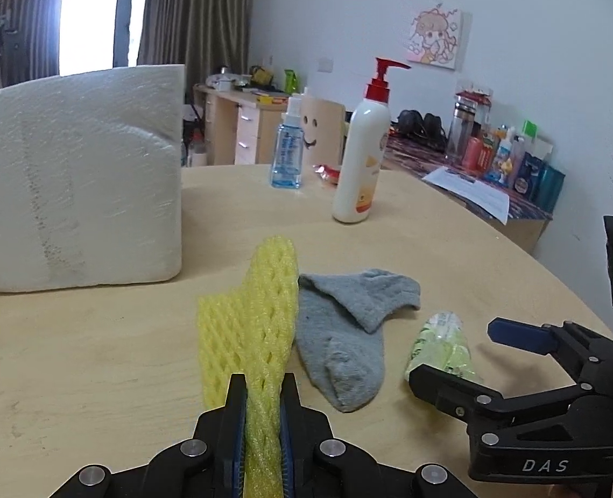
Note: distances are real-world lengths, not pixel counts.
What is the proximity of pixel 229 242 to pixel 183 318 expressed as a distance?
0.11 m

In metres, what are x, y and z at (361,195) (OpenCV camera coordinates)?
(0.063, -0.061, 0.372)

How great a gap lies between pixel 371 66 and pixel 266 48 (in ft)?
5.15

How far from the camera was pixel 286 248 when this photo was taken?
135mm

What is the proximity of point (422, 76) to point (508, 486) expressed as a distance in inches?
61.17

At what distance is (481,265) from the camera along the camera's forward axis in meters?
0.38

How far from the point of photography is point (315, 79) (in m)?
2.08

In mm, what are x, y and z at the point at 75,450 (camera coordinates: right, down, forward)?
(-110, 95, 109)

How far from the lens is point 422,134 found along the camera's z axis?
1.17m

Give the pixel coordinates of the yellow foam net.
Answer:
(253,310)

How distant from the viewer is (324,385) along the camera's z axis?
176 mm

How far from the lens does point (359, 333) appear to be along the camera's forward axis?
8.66 inches

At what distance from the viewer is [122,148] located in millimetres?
175

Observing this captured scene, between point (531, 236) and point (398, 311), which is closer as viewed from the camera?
point (398, 311)

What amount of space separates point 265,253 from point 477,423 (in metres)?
0.12

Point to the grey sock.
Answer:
[339, 332]

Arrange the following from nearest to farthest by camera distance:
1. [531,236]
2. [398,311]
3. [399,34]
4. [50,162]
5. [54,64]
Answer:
[50,162] < [398,311] < [531,236] < [399,34] < [54,64]

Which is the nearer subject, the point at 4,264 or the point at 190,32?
the point at 4,264

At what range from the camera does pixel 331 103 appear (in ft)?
3.04
